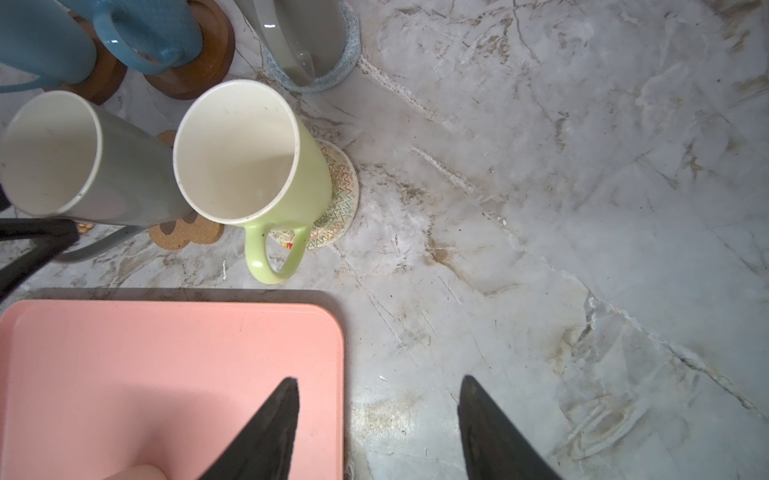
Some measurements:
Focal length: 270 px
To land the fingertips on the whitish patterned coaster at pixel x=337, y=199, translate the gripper 1.6 inches to the left, 0.1 inches up and 7.2 inches forward.
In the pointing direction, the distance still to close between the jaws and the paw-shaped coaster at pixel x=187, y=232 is 7.3 inches.
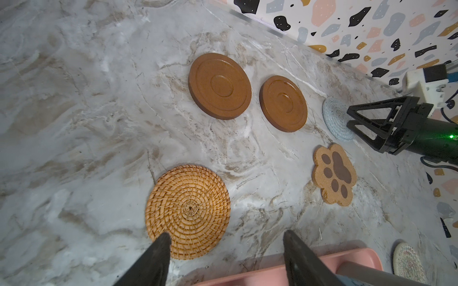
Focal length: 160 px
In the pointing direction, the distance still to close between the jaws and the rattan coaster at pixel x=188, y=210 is 3.3 inches.
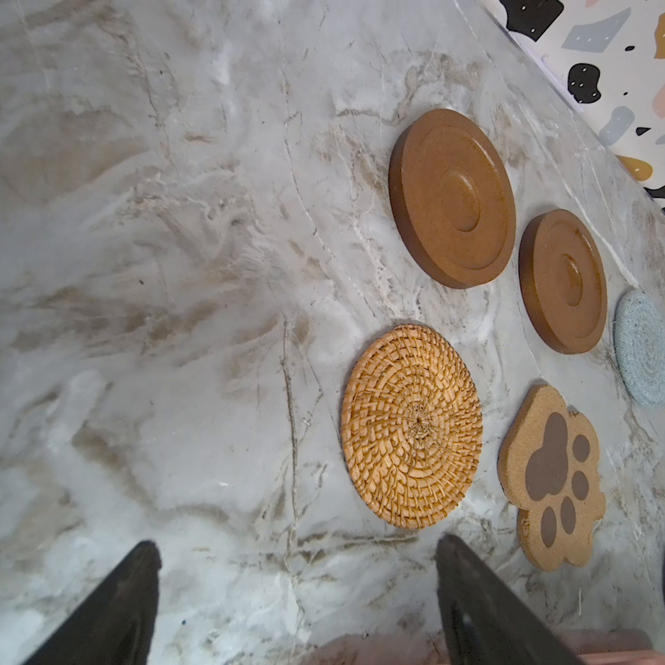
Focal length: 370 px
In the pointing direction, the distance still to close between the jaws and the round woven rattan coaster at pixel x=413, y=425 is 4.2 inches.
